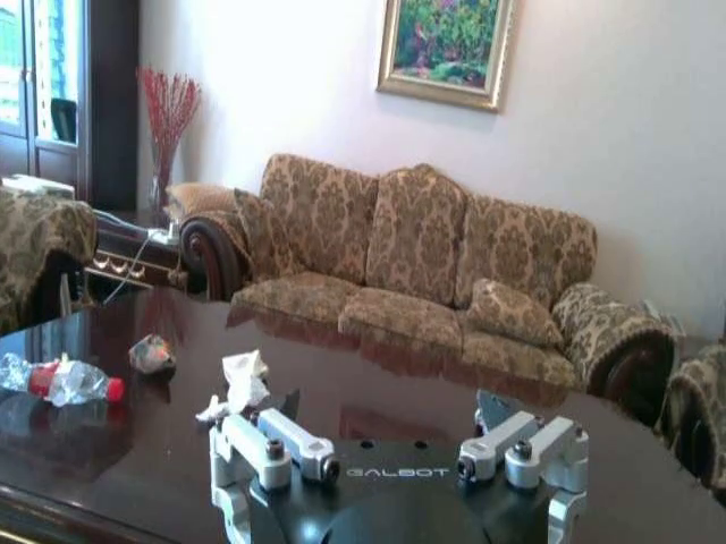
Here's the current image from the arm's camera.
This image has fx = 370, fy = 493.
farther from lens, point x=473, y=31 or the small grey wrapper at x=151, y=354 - point x=473, y=31
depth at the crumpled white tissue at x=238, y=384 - 0.79 meters
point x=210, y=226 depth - 1.76 meters
